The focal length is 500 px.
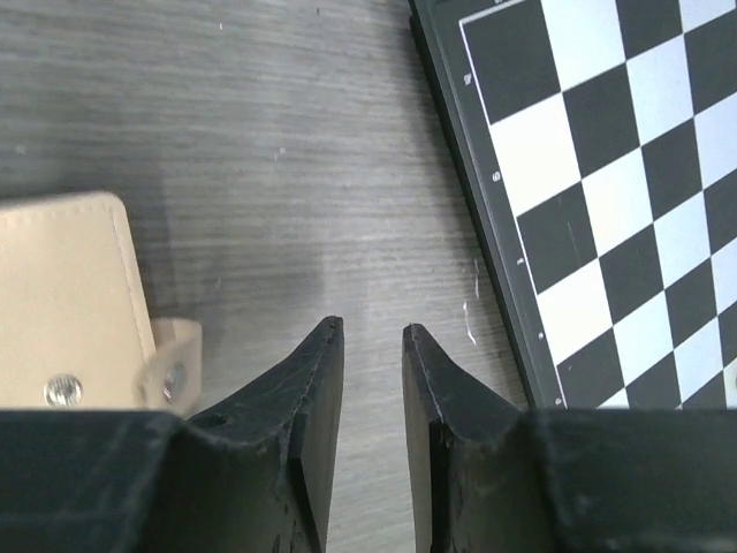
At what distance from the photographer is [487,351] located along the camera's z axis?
0.224 m

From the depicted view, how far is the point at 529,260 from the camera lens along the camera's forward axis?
196 millimetres

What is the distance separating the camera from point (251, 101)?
0.532ft

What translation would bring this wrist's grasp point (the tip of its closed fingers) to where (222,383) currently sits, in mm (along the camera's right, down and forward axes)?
(-52, 20, 27)

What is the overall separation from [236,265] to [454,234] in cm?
8.8

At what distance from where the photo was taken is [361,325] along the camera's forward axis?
195 millimetres

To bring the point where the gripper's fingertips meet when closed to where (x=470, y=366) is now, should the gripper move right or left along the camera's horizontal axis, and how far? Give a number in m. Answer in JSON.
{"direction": "right", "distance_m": 0.045}

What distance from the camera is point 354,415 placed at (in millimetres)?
202

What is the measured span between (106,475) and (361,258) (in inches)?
6.25

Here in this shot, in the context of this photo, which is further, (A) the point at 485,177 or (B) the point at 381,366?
(B) the point at 381,366

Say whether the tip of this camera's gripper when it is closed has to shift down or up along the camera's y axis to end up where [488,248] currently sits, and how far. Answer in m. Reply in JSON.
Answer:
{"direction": "up", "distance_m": 0.028}

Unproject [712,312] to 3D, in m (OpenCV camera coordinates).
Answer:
(0.181, 0.019, 0.254)

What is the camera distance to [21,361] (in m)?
0.127

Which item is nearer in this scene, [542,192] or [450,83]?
[450,83]

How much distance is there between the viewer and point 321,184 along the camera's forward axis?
177 mm

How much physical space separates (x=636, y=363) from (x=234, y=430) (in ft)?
0.734

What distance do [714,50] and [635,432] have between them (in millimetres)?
254

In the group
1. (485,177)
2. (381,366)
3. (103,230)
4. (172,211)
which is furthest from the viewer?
(381,366)

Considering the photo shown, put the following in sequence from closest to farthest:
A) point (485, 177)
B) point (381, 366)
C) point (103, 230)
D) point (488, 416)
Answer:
point (488, 416) → point (103, 230) → point (485, 177) → point (381, 366)

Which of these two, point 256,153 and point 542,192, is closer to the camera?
point 256,153

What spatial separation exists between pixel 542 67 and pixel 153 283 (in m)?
0.156

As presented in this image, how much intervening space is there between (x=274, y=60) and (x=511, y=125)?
0.282 ft

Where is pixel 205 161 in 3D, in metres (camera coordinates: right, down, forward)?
(-0.052, -0.036, 0.160)

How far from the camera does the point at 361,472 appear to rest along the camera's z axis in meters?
0.209

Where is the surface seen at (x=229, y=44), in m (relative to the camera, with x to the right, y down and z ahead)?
(-0.043, -0.072, 0.156)

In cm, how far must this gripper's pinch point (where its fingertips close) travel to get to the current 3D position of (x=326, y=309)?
4.2

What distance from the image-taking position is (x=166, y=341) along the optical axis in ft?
0.525
